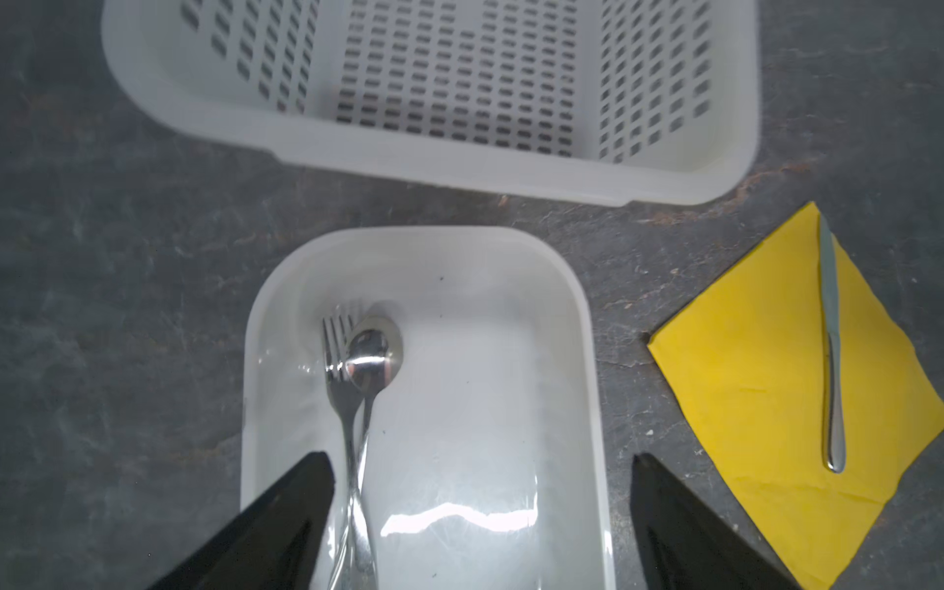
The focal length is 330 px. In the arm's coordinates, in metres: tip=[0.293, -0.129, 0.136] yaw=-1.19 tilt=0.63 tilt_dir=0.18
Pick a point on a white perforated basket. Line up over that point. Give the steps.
White perforated basket: at (460, 163)
Where the gripper would land: (447, 399)
Gap right in the picture ≈ -0.002 m
Gap up in the picture ≈ 0.100 m
Picture right, in the arm's axes = (cos(yaw), sin(yaw)) = (cos(-1.19), sin(-1.19)) = (0.372, -0.928)
Picture up, in the arm's axes = (-sin(yaw), cos(yaw)) = (0.928, 0.372)
Move = gap right × picture right + gap up × picture up = -0.002 × (0.372, -0.928) + 0.100 × (0.928, 0.372) = (0.092, 0.039) m
New position = tip + move = (0.293, -0.129) + (0.092, 0.039) = (0.385, -0.090) m
Length of the move = √(0.092² + 0.039²) = 0.100 m
Lined up already (within 0.02 m)? 0.100 ≥ 0.02, so no
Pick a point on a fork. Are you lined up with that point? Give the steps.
Fork: at (339, 368)
Where the gripper would land: (447, 399)
Gap right in the picture ≈ -0.068 m
Gap up in the picture ≈ 0.020 m
Picture right, in the arm's axes = (cos(yaw), sin(yaw)) = (cos(-1.19), sin(-1.19)) = (0.372, -0.928)
Picture up, in the arm's axes = (-sin(yaw), cos(yaw)) = (0.928, 0.372)
Move = gap right × picture right + gap up × picture up = -0.068 × (0.372, -0.928) + 0.020 × (0.928, 0.372) = (-0.007, 0.071) m
New position = tip + move = (0.293, -0.129) + (-0.007, 0.071) = (0.286, -0.058) m
Length of the move = √((-0.007)² + 0.071²) = 0.071 m
Lined up (within 0.02 m)? 0.071 ≥ 0.02, so no
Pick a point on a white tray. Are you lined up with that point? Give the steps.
White tray: at (588, 358)
Where the gripper would land: (447, 399)
Gap right in the picture ≈ 0.067 m
Gap up in the picture ≈ 0.027 m
Picture right, in the arm's axes = (cos(yaw), sin(yaw)) = (cos(-1.19), sin(-1.19)) = (0.372, -0.928)
Picture up, in the arm's axes = (-sin(yaw), cos(yaw)) = (0.928, 0.372)
Move = gap right × picture right + gap up × picture up = 0.067 × (0.372, -0.928) + 0.027 × (0.928, 0.372) = (0.050, -0.052) m
New position = tip + move = (0.293, -0.129) + (0.050, -0.052) = (0.343, -0.181) m
Length of the move = √(0.050² + (-0.052)²) = 0.072 m
Lined up (within 0.02 m)? 0.072 ≥ 0.02, so no
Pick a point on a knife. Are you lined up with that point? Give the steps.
Knife: at (831, 358)
Where the gripper would land: (447, 399)
Gap right in the picture ≈ 0.301 m
Gap up in the picture ≈ 0.021 m
Picture right, in the arm's axes = (cos(yaw), sin(yaw)) = (cos(-1.19), sin(-1.19)) = (0.372, -0.928)
Picture up, in the arm's axes = (-sin(yaw), cos(yaw)) = (0.928, 0.372)
Move = gap right × picture right + gap up × picture up = 0.301 × (0.372, -0.928) + 0.021 × (0.928, 0.372) = (0.131, -0.272) m
New position = tip + move = (0.293, -0.129) + (0.131, -0.272) = (0.424, -0.401) m
Length of the move = √(0.131² + (-0.272)²) = 0.302 m
Lined up (within 0.02 m)? 0.302 ≥ 0.02, so no
